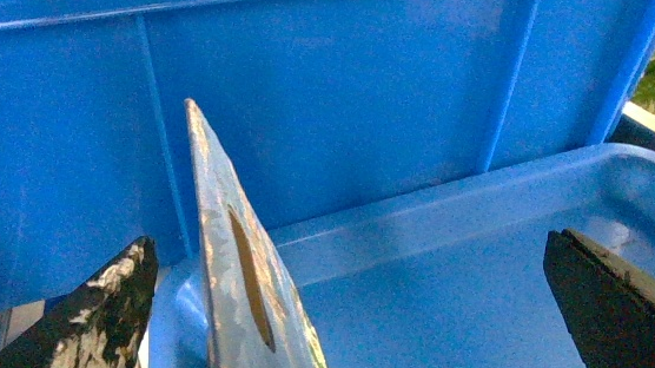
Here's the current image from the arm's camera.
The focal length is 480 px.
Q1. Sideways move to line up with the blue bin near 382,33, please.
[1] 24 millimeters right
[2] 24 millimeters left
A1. [1] 24 millimeters right

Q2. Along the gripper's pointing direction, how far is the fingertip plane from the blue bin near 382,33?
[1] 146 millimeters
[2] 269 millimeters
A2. [1] 146 millimeters

